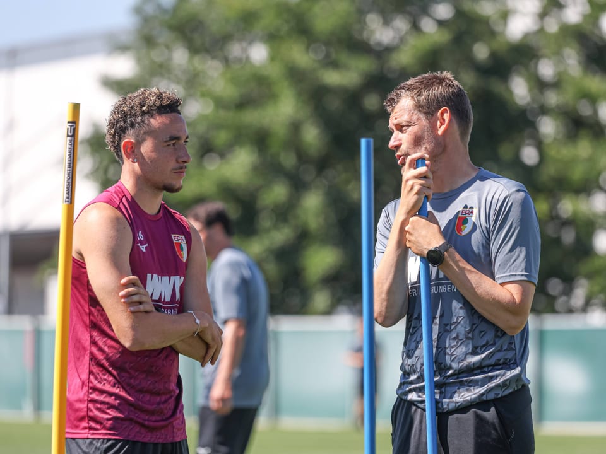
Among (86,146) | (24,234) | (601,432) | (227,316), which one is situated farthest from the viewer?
(24,234)

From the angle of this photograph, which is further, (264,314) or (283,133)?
(283,133)

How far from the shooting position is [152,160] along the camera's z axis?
27.0 ft

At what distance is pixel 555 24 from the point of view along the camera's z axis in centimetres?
5259

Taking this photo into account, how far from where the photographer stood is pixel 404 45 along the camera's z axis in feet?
167

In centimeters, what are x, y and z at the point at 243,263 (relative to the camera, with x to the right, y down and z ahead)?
(-41, 26, 1413)

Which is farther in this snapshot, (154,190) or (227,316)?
(227,316)

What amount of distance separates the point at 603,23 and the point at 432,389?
46676mm

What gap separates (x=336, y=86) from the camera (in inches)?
1950

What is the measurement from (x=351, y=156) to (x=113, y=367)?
44.0 m

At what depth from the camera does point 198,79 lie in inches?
2393

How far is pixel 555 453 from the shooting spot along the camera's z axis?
89.6 feet

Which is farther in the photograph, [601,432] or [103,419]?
[601,432]

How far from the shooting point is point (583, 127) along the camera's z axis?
52.3 meters

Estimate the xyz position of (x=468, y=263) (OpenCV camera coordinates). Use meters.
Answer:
(0.61, 0.14, 7.54)

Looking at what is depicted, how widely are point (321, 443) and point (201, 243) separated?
22.9 metres

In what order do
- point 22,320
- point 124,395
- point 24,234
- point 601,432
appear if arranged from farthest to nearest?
point 24,234 > point 22,320 > point 601,432 > point 124,395

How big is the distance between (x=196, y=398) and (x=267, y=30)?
1450 cm

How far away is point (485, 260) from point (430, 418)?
0.67m

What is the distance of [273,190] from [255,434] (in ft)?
54.0

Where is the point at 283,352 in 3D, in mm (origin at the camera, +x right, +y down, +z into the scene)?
(-386, 2524, 40875)

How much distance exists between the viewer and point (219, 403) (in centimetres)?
1360

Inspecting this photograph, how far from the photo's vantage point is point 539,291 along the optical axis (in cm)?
5287
